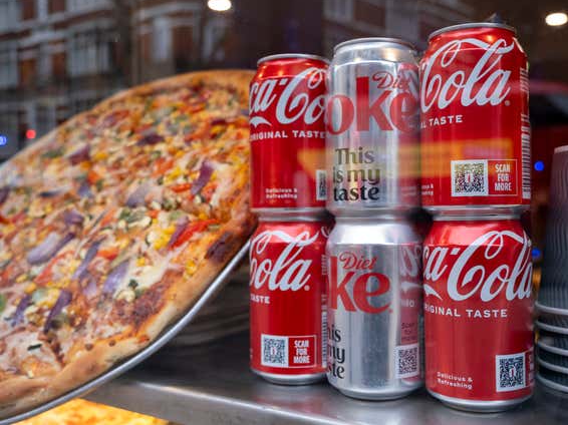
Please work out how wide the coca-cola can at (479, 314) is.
6.3 cm
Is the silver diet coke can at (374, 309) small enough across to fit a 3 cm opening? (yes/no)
no
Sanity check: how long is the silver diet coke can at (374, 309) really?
11.3 cm
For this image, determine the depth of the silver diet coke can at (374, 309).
54.5 cm
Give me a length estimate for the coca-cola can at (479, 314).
11.4 cm
